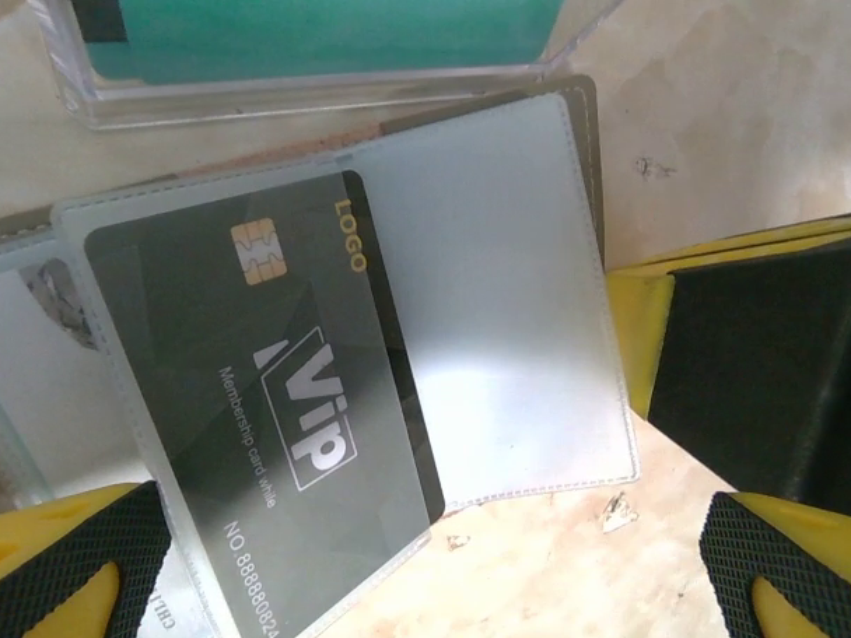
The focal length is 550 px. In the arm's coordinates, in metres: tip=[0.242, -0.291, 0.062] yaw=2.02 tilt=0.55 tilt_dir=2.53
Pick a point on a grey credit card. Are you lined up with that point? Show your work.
Grey credit card: pixel (275, 438)
Where the gripper would land: (362, 440)
Offset right in the picture ≈ -0.019 m
Offset up in the picture ≈ 0.006 m
Picture right, in the arm's axes = (cos(yaw), sin(yaw)) = (cos(2.02), sin(2.02)) = (-0.434, 0.901)
Picture up, in the arm's axes = (-sin(yaw), cos(yaw)) = (-0.901, -0.434)
Move = offset right * picture right + offset up * picture up = -0.019 * (-0.434, 0.901) + 0.006 * (-0.901, -0.434) = (0.003, -0.020) m
Goal = tip + move = (0.242, -0.291) + (0.003, -0.020) = (0.245, -0.311) m
Length of the move = sqrt(0.003^2 + (-0.020)^2) = 0.02022 m
Lined up (within 0.02 m)? 0.02022 >= 0.02, so no
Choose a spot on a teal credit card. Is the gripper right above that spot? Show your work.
Teal credit card: pixel (331, 17)
Where the gripper would land: (362, 440)
Offset right in the picture ≈ -0.007 m
Offset up in the picture ≈ 0.085 m
Picture right, in the arm's axes = (cos(yaw), sin(yaw)) = (cos(2.02), sin(2.02)) = (-0.434, 0.901)
Picture up, in the arm's axes = (-sin(yaw), cos(yaw)) = (-0.901, -0.434)
Move = offset right * picture right + offset up * picture up = -0.007 * (-0.434, 0.901) + 0.085 * (-0.901, -0.434) = (-0.074, -0.043) m
Goal = tip + move = (0.242, -0.291) + (-0.074, -0.043) = (0.168, -0.334) m
Length of the move = sqrt((-0.074)^2 + (-0.043)^2) = 0.086 m
Lined up (within 0.02 m)? 0.086 >= 0.02, so no
